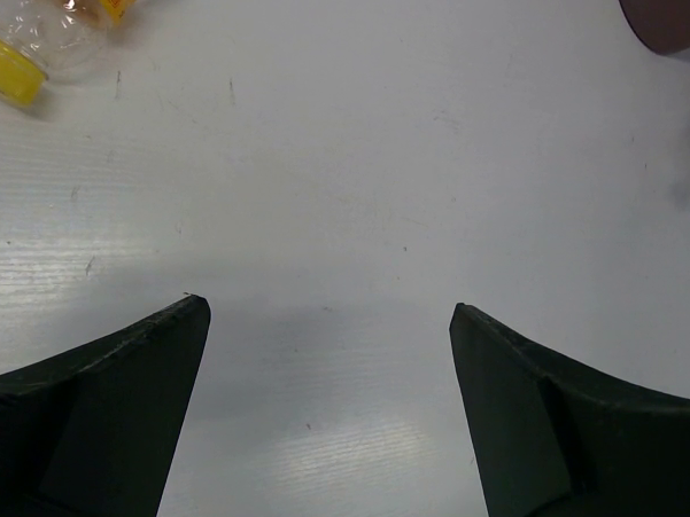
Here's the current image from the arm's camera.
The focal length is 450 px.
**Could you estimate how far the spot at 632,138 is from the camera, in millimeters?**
485mm

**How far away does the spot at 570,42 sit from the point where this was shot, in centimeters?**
44.5cm

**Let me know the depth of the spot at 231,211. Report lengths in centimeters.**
27.6cm

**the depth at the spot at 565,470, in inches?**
2.9in

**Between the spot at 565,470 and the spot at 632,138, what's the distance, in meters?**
0.523m

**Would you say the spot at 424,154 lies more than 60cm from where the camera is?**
no

